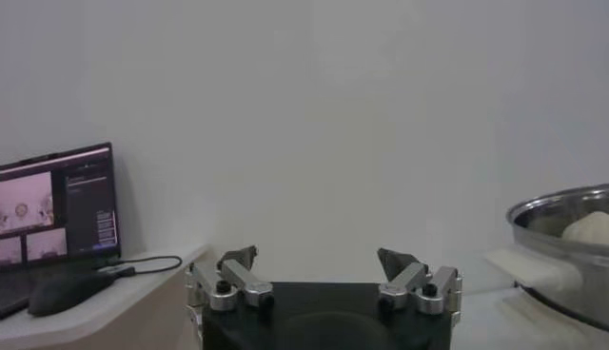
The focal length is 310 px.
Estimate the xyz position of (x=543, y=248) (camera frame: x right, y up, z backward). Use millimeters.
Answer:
(233, -71, -304)

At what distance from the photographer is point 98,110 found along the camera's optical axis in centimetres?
69.1

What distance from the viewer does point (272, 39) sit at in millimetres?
644

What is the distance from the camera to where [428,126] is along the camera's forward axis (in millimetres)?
620

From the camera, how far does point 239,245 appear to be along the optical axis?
678 millimetres

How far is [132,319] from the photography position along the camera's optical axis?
0.720 metres

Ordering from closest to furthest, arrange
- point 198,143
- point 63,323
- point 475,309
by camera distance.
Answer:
point 63,323 → point 475,309 → point 198,143

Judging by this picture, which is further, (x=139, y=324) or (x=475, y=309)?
(x=139, y=324)

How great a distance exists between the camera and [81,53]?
688mm

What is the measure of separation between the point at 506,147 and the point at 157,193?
730mm

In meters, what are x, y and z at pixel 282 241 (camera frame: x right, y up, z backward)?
(-0.051, -0.138, -0.666)

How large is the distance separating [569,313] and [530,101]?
0.449 meters

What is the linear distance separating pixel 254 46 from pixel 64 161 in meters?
0.489

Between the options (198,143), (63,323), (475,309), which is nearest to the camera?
(63,323)

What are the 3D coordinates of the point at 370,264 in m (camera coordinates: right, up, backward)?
(0.134, -0.184, -0.649)

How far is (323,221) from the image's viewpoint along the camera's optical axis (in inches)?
25.74

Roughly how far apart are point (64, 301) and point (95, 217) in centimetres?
30.0

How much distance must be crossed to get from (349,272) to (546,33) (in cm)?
59.8

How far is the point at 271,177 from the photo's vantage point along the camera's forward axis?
2.165 ft

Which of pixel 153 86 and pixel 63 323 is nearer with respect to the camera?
pixel 63 323

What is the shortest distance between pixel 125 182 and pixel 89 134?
134 mm

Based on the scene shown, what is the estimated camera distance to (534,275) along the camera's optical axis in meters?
0.284

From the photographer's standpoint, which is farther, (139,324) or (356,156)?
(139,324)
